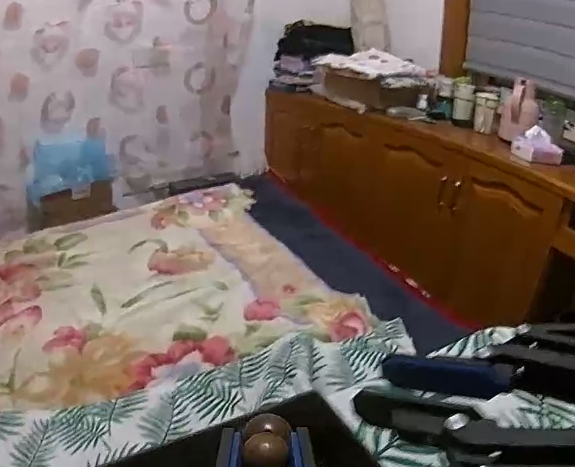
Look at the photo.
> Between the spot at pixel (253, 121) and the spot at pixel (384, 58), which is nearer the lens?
The spot at pixel (384, 58) is in front.
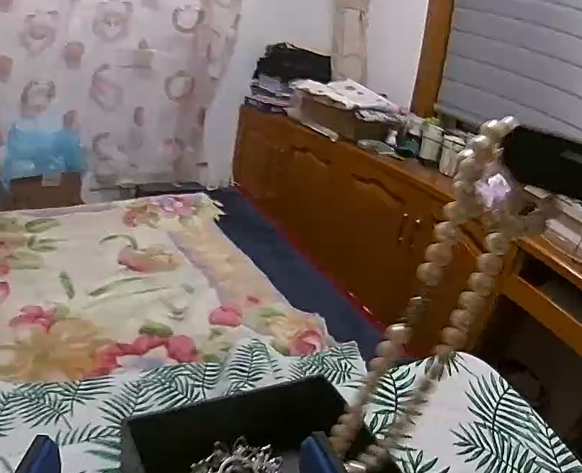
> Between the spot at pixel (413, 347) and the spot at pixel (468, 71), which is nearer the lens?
The spot at pixel (413, 347) is in front.
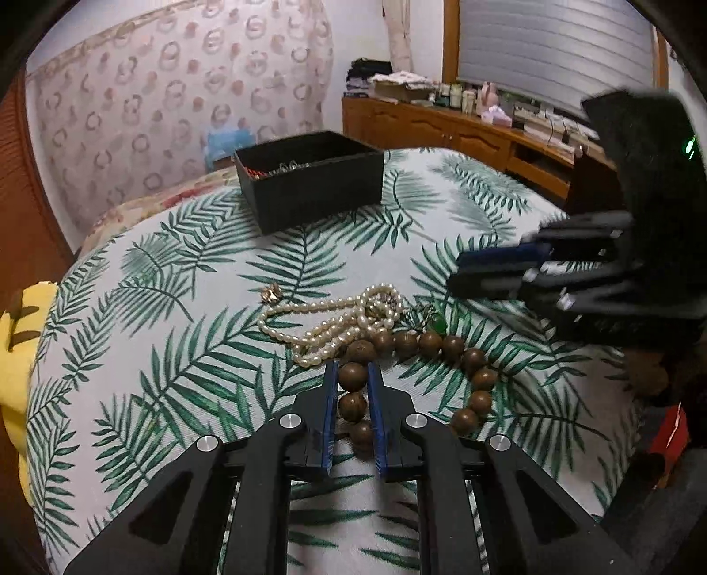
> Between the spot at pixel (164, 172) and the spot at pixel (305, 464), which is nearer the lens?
The spot at pixel (305, 464) is in front.
